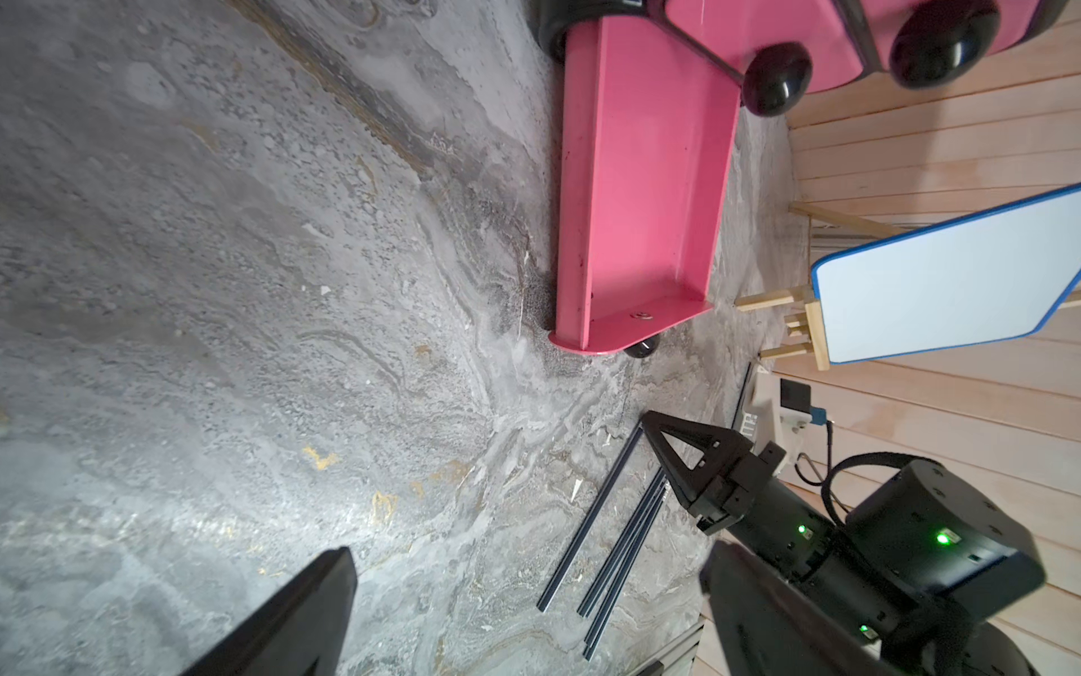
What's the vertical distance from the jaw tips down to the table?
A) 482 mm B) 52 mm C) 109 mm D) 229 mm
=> C) 109 mm
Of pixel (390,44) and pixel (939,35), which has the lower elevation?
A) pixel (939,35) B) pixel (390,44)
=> B) pixel (390,44)
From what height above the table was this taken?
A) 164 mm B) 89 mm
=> A) 164 mm
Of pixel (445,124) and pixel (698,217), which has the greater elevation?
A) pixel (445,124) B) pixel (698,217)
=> B) pixel (698,217)
